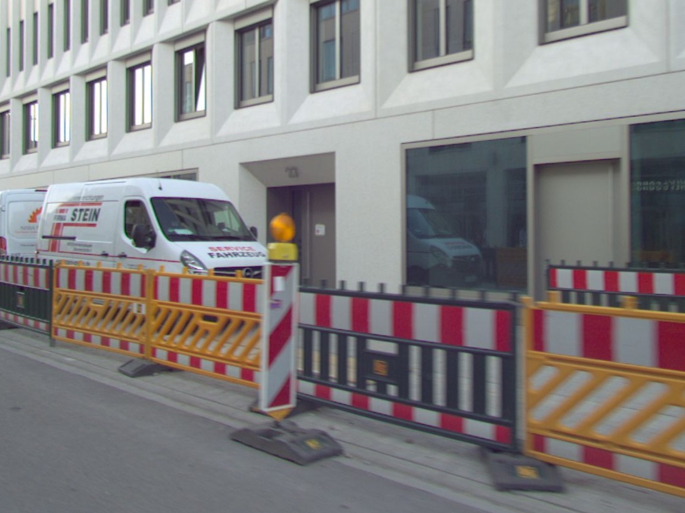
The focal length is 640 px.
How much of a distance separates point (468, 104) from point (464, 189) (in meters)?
1.42

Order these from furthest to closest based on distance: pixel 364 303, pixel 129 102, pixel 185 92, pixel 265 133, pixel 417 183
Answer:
pixel 129 102, pixel 185 92, pixel 265 133, pixel 364 303, pixel 417 183

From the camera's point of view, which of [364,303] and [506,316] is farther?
[364,303]

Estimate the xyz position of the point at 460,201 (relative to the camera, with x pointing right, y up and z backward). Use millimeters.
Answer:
(2005, 918, -10880)

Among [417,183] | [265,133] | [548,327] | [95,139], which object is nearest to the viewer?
[548,327]

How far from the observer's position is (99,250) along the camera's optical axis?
420 inches

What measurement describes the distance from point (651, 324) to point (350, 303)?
5497mm

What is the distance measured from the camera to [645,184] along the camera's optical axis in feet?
28.4

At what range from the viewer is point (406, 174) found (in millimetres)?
11583

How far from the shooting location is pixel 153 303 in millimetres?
6727

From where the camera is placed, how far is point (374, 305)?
1208 cm

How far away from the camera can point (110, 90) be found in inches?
740

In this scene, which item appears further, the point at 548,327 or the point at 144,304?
the point at 548,327

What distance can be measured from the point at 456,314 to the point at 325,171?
431 cm

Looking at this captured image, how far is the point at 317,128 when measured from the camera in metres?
13.1

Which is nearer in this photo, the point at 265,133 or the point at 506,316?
the point at 506,316

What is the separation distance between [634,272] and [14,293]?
8465 mm

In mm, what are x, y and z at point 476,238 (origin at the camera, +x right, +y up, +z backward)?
(2228, 298, -10706)

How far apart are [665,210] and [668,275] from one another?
1203 millimetres

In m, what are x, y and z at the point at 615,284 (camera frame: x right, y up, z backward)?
(3.45, -0.33, -8.19)

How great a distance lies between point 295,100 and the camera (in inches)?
534

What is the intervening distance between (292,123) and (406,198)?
3.46 meters

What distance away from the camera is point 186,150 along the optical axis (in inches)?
638
